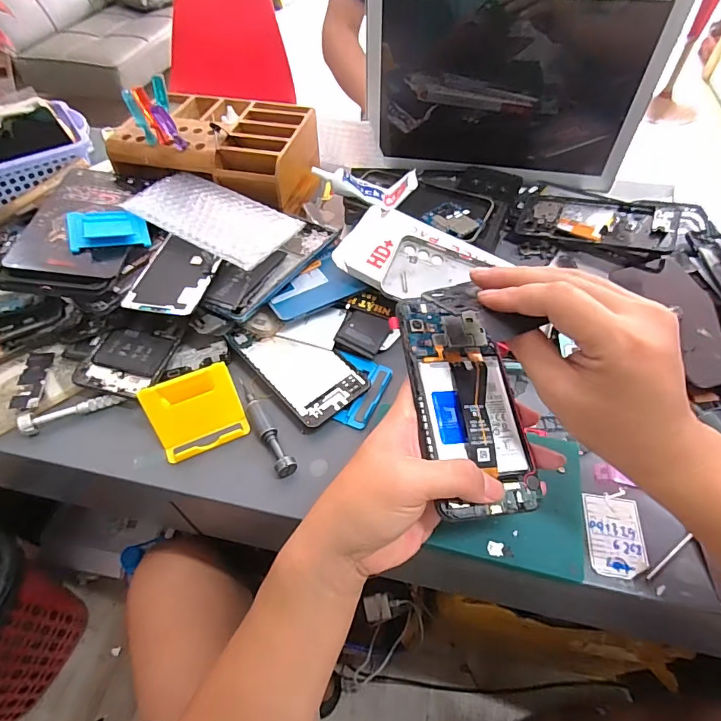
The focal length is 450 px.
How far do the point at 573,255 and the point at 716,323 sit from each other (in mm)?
155

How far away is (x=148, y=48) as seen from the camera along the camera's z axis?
6.583 feet

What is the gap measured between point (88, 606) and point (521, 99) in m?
1.294

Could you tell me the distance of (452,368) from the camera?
320 millimetres

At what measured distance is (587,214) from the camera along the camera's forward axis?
0.513 meters

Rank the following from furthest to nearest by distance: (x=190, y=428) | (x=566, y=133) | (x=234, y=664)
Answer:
(x=566, y=133) → (x=190, y=428) → (x=234, y=664)

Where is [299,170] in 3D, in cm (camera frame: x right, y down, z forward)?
(-7.4, -23.0, 54.4)

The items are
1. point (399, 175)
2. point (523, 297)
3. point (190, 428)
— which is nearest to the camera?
point (523, 297)

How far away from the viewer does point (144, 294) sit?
1.389ft

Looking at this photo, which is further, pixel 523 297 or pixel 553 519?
pixel 553 519

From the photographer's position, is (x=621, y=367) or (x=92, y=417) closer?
(x=621, y=367)

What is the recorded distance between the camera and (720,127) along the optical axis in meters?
2.158

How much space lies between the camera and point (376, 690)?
33.99 inches

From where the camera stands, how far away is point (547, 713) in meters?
0.769

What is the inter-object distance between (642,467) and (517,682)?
86.0 centimetres

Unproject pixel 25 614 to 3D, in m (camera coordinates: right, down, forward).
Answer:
(-0.546, 0.414, 0.734)

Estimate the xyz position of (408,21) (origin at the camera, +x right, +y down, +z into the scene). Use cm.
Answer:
(11.0, -77.6, 103.1)

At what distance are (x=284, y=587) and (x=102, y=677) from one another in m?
0.863

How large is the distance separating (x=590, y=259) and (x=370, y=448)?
1.220ft

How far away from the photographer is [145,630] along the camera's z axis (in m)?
0.500

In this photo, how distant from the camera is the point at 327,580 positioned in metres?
0.285

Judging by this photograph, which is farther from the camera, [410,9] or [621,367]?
[410,9]

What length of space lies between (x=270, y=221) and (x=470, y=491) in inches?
13.18
